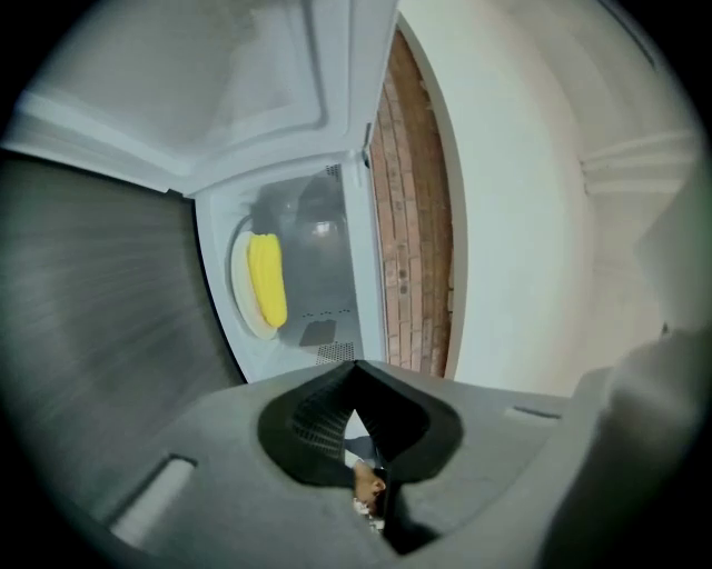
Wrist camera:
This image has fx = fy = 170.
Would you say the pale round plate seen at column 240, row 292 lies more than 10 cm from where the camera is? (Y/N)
Y
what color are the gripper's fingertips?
They're black.
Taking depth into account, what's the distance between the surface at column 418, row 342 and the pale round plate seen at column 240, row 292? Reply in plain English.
The real-world distance between the surface at column 418, row 342 and the pale round plate seen at column 240, row 292 is approximately 81.8 cm.
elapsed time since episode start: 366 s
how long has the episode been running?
366 s
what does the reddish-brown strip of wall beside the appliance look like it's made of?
It looks like brick.
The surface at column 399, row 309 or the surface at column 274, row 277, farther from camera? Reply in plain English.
Of the surface at column 399, row 309 and the surface at column 274, row 277, the one sitting further away is the surface at column 399, row 309.
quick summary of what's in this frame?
A wrist-camera view, turned sideways, of a gripper in front of an open microwave with a yellow item on a pale plate inside, and a strip of brick wall beside it.
